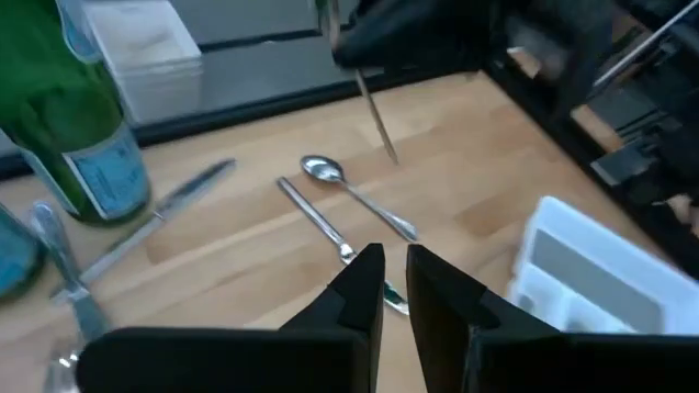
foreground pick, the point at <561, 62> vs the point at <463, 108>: the point at <561, 62>
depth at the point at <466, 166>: 54.7 cm
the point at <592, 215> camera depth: 56.1 cm
